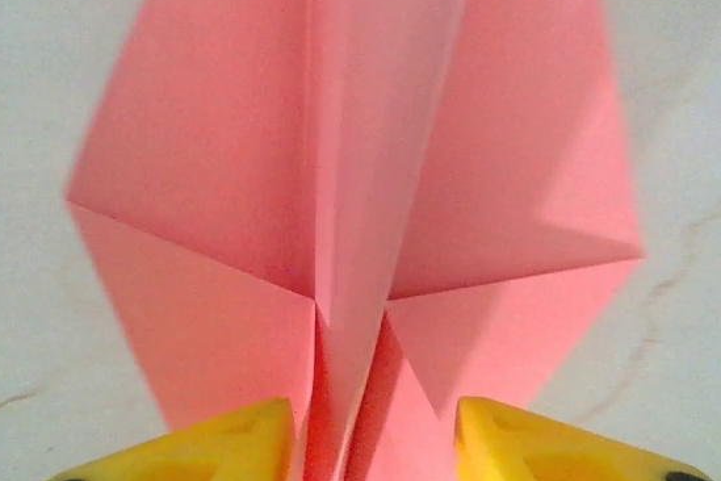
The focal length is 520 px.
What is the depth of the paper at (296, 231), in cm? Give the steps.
Actual size ≈ 13.3 cm
Edges: (82, 231), (637, 231)
Size in the image = 637 - 82 = 555 px
Depth = focal length * actual size / size in the image = 520 * 13.3 / 555 = 12.5 cm
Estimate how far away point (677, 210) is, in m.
0.129
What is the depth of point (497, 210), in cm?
12.4
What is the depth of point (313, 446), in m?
0.121
